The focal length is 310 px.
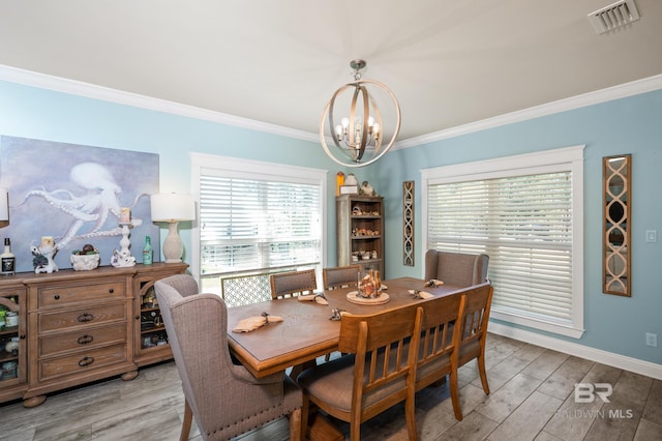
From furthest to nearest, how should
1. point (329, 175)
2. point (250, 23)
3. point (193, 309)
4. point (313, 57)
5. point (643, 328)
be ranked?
1. point (329, 175)
2. point (643, 328)
3. point (313, 57)
4. point (250, 23)
5. point (193, 309)

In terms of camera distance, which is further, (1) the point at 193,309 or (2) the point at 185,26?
(2) the point at 185,26

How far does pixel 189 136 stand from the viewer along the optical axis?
3.48 m

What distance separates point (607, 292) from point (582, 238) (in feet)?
1.81

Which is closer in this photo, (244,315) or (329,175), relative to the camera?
(244,315)

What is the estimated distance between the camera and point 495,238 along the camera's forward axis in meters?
3.93

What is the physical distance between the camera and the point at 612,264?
3033mm

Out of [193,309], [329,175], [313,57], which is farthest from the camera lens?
[329,175]

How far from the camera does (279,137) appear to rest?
13.7ft

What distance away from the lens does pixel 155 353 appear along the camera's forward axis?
2904 mm

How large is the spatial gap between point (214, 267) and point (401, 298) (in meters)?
2.24

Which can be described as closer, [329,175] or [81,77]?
[81,77]

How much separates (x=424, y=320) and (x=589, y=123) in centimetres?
292

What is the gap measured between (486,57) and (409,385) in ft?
7.93

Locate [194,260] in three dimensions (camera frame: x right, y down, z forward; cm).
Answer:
(-151, 44, 349)

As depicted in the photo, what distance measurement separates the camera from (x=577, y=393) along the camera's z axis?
8.34 feet

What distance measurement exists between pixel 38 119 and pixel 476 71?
3.78m

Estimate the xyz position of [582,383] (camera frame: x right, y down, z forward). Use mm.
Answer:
(2182, 1412, 2717)

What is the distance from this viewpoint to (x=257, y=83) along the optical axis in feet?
9.36

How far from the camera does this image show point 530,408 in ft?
7.68

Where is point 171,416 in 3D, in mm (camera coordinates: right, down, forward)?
(-1142, 1400, 2240)

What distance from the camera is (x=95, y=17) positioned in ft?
6.34

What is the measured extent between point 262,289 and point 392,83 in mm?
2447
